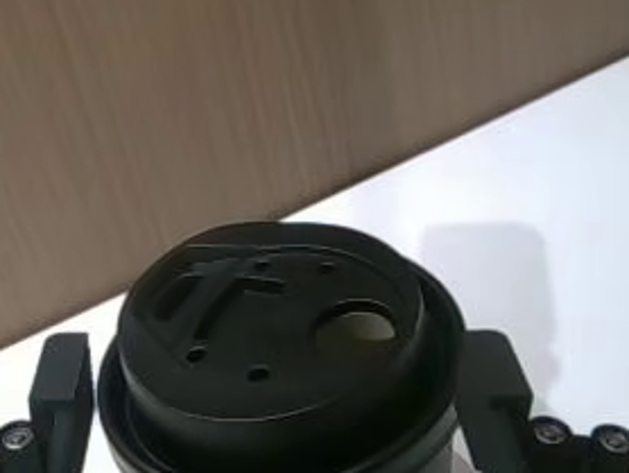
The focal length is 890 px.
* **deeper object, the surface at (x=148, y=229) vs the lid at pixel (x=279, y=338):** surface at (x=148, y=229)
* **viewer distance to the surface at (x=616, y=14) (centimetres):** 50.1
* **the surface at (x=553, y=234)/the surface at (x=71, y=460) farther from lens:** surface at (x=553, y=234)
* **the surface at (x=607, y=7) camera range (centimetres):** 49.6
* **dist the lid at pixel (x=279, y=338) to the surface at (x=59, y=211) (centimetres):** 20.8
